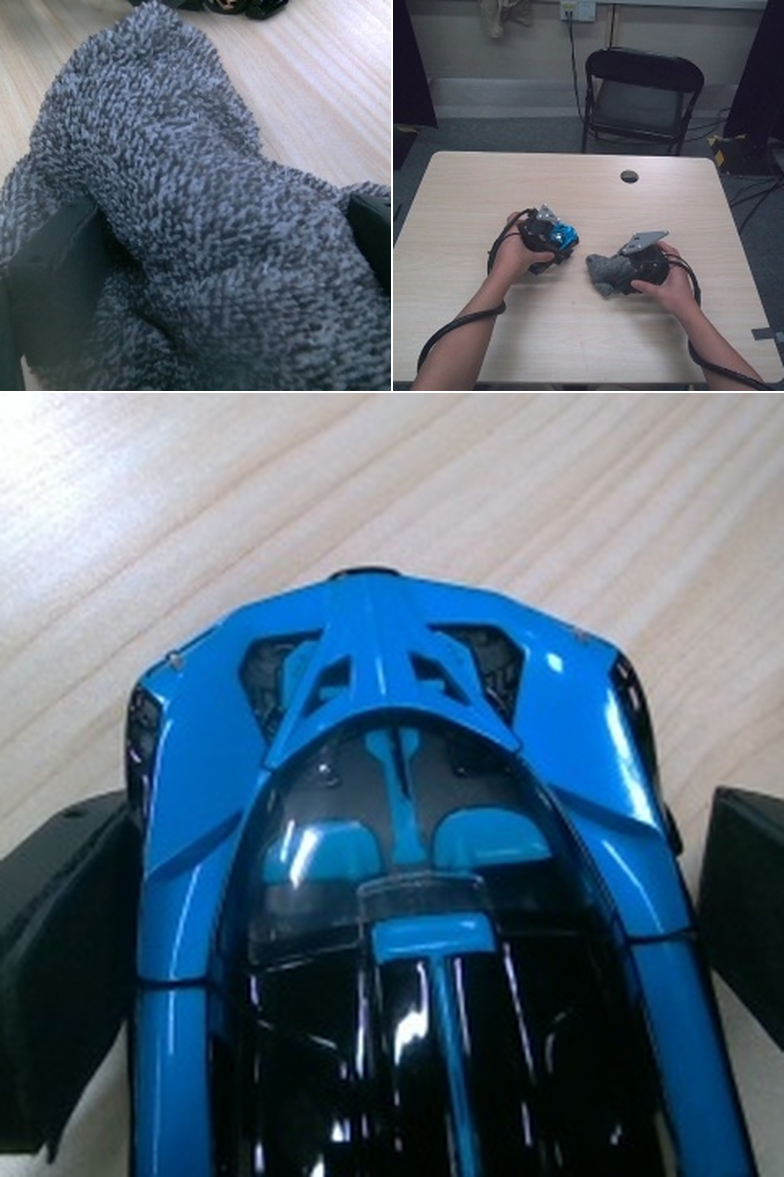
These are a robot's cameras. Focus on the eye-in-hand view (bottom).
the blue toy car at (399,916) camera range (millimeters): 73
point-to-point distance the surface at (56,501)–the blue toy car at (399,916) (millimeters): 112
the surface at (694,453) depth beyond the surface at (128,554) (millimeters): 20
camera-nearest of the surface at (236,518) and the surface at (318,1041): surface at (318,1041)
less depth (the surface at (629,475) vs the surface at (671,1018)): surface at (671,1018)
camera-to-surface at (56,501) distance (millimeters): 133
